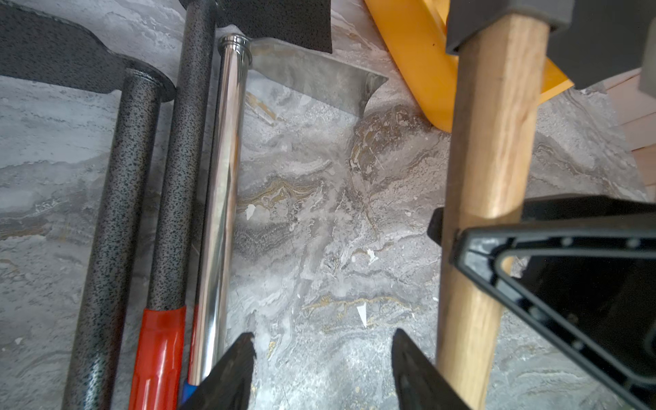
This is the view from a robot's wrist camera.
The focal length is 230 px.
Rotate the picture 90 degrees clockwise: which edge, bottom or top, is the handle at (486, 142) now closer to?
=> Bottom.
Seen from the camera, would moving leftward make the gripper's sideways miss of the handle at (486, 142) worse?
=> Yes.
